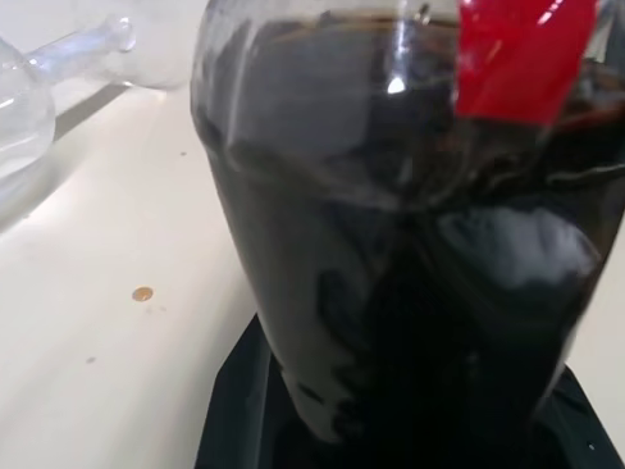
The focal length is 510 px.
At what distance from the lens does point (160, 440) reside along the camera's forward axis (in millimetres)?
132

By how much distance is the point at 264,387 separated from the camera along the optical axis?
0.223 ft

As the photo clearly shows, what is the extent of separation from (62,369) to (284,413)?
0.107 metres

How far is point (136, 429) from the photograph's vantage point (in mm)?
134

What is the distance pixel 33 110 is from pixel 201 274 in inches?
3.48

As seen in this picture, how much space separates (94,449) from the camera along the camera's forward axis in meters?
0.130

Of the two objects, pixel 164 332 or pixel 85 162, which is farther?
pixel 85 162

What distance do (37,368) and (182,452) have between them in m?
0.051

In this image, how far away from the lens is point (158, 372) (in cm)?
14.7

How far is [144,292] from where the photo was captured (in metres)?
0.170

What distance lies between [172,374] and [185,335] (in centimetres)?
1.4

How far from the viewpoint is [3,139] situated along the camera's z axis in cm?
17.6

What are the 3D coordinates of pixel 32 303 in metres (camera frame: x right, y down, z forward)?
(-0.090, 0.022, 0.165)

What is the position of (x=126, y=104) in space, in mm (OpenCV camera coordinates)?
(-99, -69, 269)

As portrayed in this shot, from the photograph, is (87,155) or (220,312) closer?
(220,312)

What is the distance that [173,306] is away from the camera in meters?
0.166

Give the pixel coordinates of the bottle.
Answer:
(420, 227)
